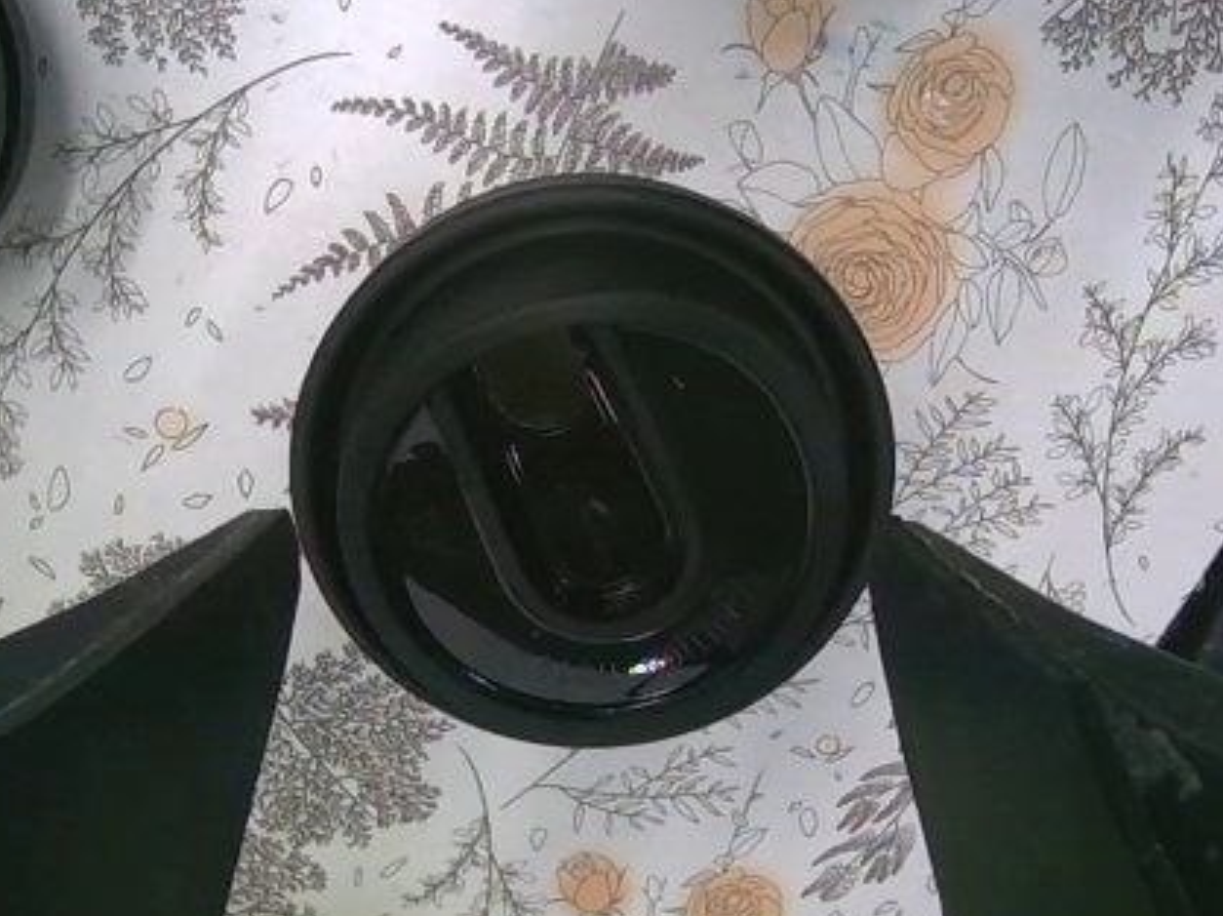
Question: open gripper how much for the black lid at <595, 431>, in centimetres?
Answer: about 8.4 centimetres

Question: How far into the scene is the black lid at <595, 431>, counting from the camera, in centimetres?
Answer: about 15.7 centimetres

